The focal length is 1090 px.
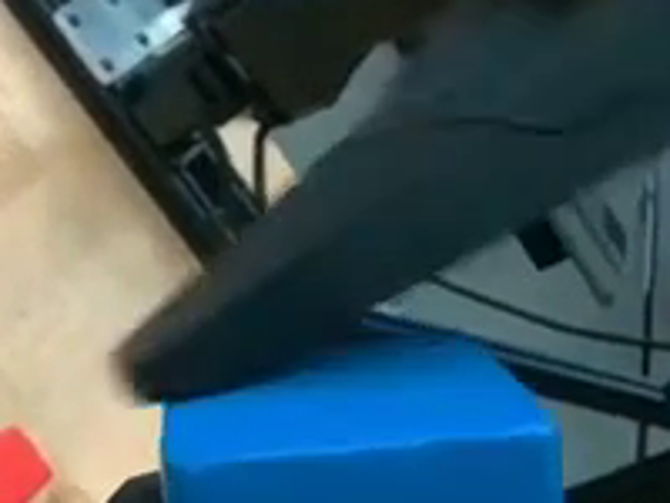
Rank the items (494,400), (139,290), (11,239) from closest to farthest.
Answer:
1. (494,400)
2. (11,239)
3. (139,290)

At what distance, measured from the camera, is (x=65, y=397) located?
526mm

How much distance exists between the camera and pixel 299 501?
7.8 cm

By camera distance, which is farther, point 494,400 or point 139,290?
point 139,290

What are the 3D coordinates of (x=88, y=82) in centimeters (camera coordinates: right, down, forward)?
(-14.7, -10.0, 64.8)

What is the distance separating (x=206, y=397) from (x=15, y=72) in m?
0.560

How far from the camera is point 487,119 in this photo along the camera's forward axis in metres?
0.098

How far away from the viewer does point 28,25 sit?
25.14 inches

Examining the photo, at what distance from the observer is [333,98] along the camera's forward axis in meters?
0.608

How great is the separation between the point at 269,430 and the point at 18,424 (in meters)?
0.438

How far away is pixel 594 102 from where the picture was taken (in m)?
0.096

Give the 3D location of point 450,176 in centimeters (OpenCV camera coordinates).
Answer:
(1.0, -0.6, 9.5)

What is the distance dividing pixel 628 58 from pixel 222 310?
0.132 ft

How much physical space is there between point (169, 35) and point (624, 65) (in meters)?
0.643

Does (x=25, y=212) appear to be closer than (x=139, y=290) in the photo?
Yes

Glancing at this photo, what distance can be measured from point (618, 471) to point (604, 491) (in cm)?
1.6

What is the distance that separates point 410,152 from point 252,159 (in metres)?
0.614

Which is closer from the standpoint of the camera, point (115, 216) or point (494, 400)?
point (494, 400)

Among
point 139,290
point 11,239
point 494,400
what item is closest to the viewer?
point 494,400

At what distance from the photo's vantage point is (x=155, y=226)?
656 mm

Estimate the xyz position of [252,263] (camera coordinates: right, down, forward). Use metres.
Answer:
(-0.008, 0.001, 0.098)

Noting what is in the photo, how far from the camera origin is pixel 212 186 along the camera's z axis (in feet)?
2.280

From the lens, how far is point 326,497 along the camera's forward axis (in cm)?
7.8
